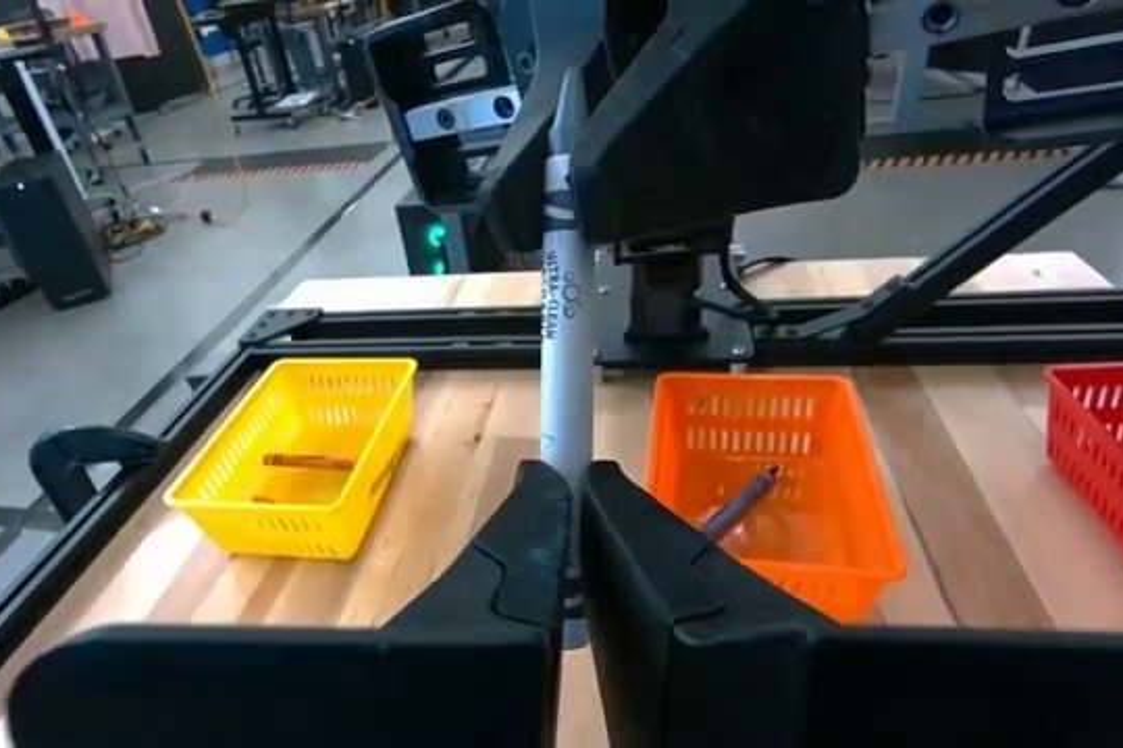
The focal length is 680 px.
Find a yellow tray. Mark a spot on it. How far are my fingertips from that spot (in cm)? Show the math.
Where the fingertips would meet: pixel (574, 497), depth ~ 11.0 cm
Yellow tray: pixel (329, 406), depth ~ 50.8 cm
Forward = object depth - fingertip depth = 50.8 - 11.0 = 39.8 cm
Right of the fingertips ~ -14.8 cm
Down from the fingertips ~ 0.1 cm
Distance = sqrt(forward**2 + right**2 + down**2) = sqrt(39.8**2 + (-14.8)**2 + 0.1**2) = 42.5 cm
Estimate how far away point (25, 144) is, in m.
3.641
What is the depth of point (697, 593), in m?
0.064
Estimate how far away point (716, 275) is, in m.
0.565
